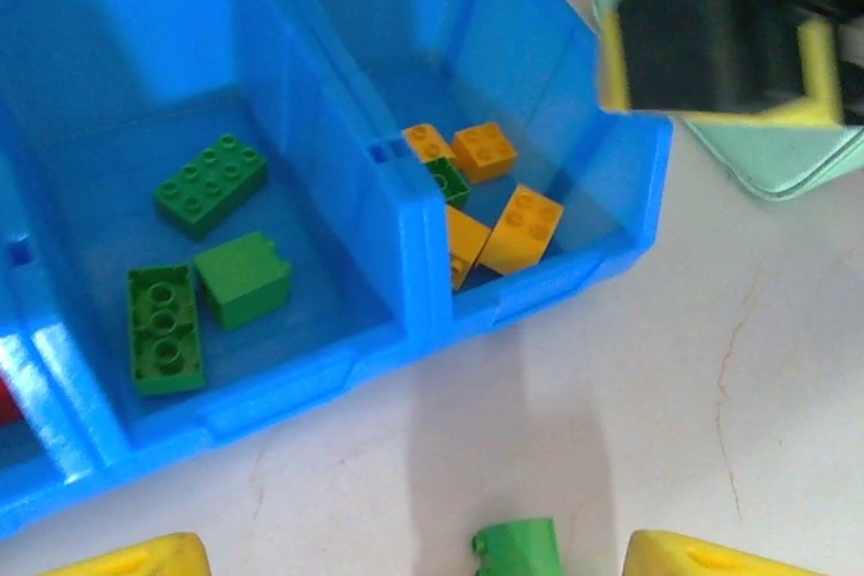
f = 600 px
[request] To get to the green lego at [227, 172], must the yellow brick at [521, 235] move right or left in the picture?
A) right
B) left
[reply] B
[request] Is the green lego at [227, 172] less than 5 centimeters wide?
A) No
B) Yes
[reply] B
